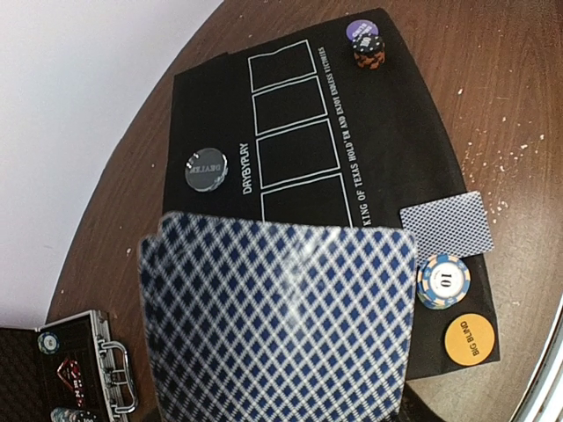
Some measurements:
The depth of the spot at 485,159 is 27.1 centimeters.
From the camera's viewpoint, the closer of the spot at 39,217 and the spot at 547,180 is the spot at 547,180.
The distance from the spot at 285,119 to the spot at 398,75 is 15.8 centimeters.
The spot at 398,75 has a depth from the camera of 33.0 centimeters.
